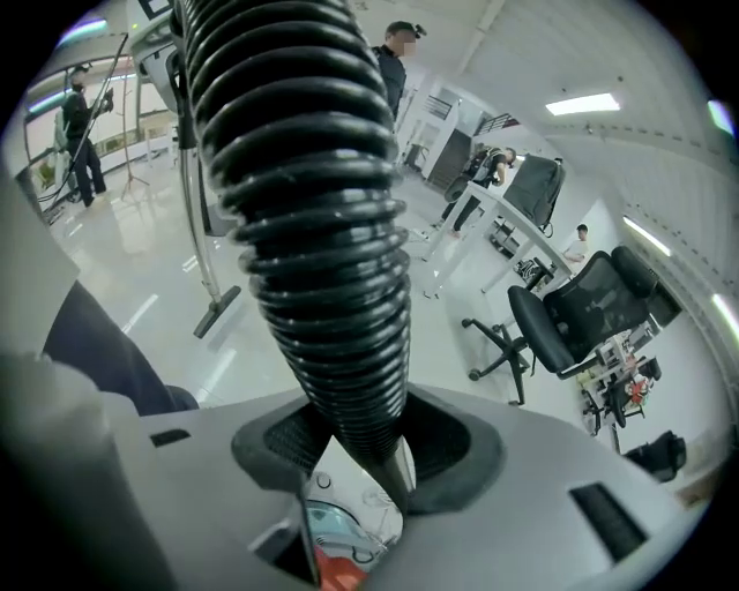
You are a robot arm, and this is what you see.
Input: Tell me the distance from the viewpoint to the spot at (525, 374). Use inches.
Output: Somewhere near 41.5 inches.
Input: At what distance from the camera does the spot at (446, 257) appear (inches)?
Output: It's about 67.9 inches away.
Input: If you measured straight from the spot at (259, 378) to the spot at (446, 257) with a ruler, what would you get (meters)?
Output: 1.835 meters or so.
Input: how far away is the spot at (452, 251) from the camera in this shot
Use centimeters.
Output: The camera is 192.5 centimeters from the spot at (452, 251).
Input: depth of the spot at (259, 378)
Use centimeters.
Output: The depth is 54.4 centimeters.
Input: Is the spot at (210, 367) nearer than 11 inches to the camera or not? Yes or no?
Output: no
